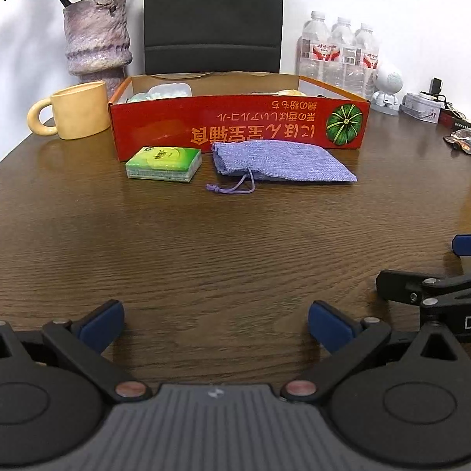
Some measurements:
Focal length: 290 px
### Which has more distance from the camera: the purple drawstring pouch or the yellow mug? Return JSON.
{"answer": "yellow mug"}

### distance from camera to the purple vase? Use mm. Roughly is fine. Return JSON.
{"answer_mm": 398}

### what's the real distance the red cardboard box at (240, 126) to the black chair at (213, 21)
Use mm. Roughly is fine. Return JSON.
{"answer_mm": 274}

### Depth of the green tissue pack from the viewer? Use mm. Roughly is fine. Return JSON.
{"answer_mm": 265}

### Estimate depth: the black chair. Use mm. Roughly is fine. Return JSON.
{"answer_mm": 415}

